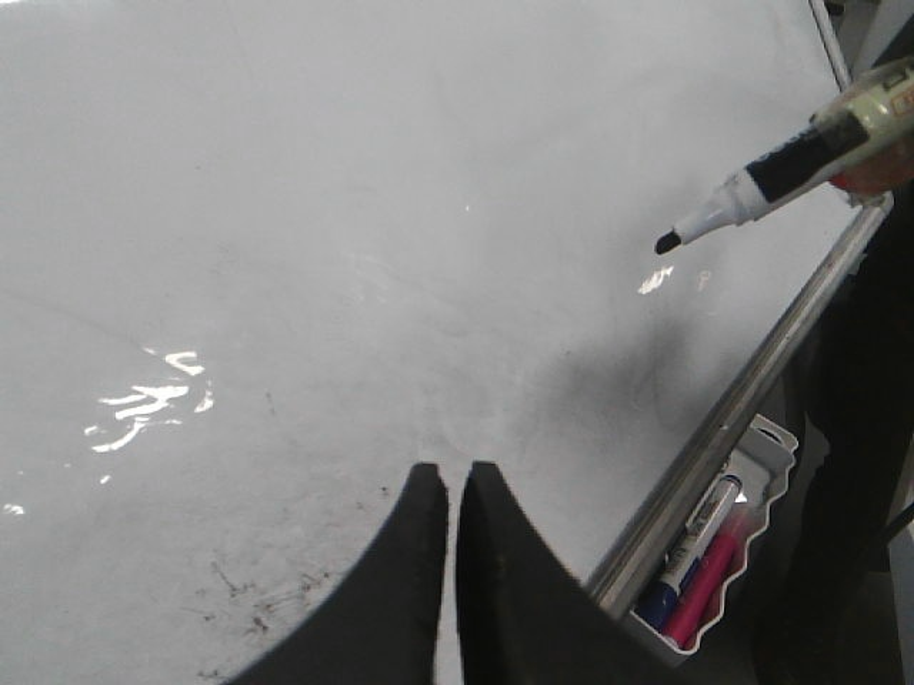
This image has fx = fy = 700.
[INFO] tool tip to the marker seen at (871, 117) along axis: 9.1 cm.
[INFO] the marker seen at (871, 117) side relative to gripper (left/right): Right.
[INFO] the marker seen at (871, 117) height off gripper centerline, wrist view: Up 5.5 cm.
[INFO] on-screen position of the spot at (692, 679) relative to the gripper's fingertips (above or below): Below.
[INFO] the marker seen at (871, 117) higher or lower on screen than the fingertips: Higher.
